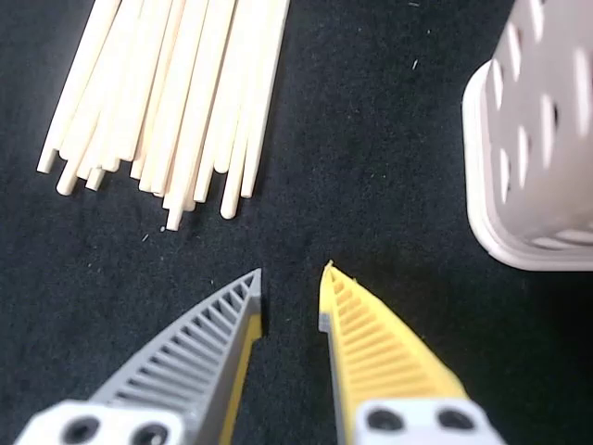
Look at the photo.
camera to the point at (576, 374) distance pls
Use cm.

12.7 centimeters.

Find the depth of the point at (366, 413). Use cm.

6.7 centimeters.

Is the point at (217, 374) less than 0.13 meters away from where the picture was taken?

Yes.

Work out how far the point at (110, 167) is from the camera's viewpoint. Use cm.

16.8 centimeters.

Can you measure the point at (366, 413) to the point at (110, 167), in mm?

141 millimeters.

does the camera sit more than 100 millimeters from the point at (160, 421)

No.

